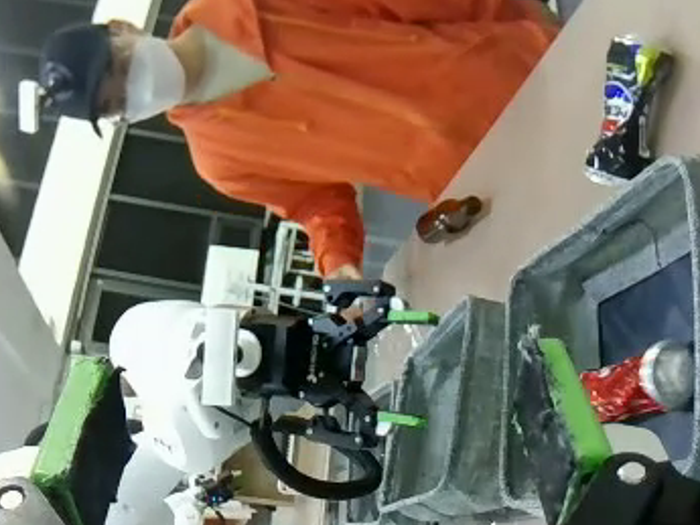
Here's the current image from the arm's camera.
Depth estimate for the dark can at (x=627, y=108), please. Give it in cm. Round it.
61 cm

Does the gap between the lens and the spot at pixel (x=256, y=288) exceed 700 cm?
no

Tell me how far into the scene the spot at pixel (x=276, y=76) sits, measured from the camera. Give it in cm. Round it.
122 cm

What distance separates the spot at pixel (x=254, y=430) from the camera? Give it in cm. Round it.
64 cm

